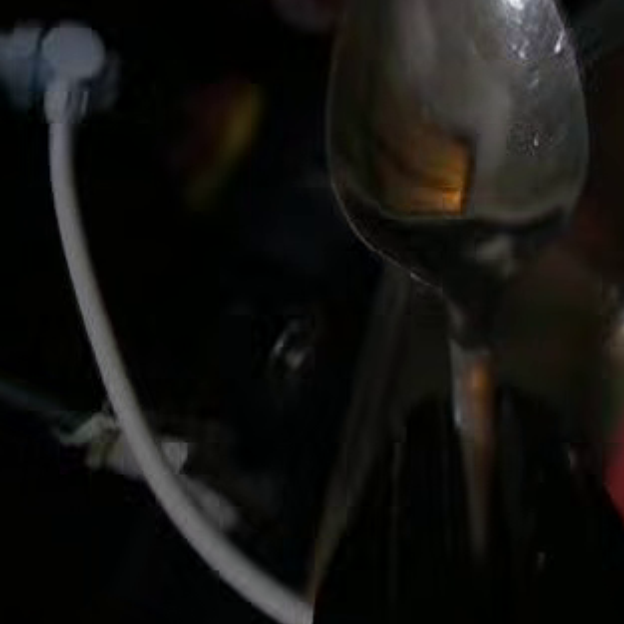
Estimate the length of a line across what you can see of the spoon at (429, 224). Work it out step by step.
Actual size ≈ 3.3 cm
Edge pixels: (351, 224), (563, 224)
Size in the image = 563 - 351 = 212 px
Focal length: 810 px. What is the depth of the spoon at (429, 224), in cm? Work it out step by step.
Depth = focal length * actual size / size in the image = 810 * 3.3 / 212 = 12.6 cm
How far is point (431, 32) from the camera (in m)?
0.12
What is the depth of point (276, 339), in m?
0.55
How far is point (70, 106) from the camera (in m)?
0.34
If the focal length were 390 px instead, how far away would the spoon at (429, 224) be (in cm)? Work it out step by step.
Depth = focal length * actual size / size in the image = 390 * 3.3 / 212 = 6.1 cm
